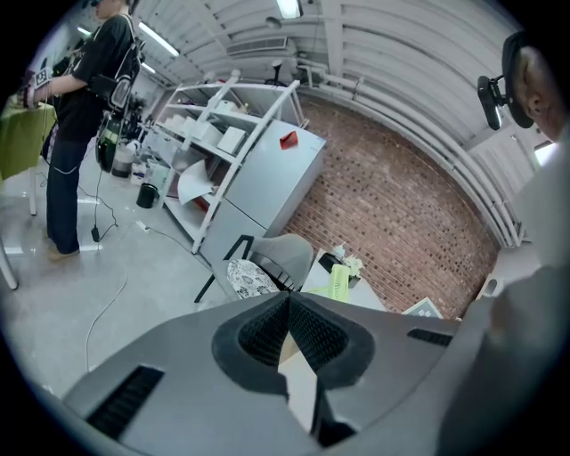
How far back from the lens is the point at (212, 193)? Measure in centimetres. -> 121.3 cm
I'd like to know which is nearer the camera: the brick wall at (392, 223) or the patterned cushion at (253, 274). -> the patterned cushion
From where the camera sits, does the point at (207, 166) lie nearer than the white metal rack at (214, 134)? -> no
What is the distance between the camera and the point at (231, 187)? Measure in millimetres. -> 1146 mm
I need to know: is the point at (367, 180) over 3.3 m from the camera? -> no
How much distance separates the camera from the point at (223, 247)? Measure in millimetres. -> 1186 mm
